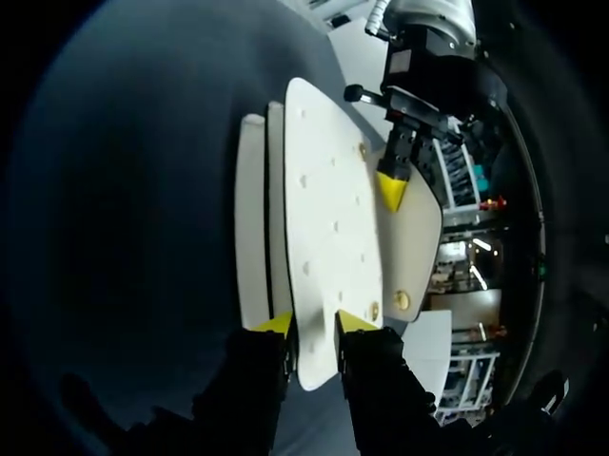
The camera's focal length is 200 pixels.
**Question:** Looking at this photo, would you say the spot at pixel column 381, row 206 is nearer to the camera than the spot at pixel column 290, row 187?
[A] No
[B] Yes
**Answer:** A

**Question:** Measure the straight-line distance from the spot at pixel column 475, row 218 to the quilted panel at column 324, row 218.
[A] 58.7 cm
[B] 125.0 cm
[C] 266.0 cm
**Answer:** C

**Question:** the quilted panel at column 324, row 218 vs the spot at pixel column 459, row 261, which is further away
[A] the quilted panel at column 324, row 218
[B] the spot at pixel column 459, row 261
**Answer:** B

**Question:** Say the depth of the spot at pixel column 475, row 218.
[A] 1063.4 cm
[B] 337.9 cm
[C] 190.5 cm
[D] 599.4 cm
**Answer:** C

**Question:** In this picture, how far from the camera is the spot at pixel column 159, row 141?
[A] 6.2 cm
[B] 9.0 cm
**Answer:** B

